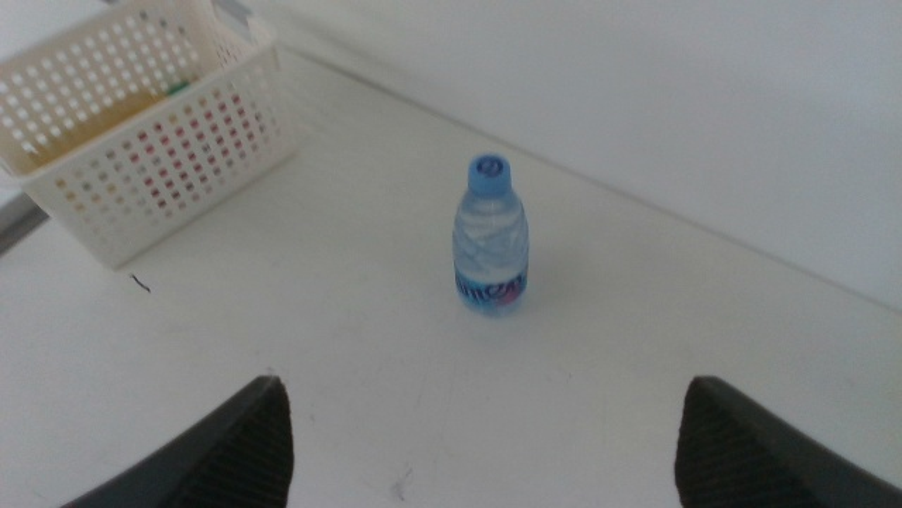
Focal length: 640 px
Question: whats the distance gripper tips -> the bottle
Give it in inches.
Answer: It measures 15.0 in.

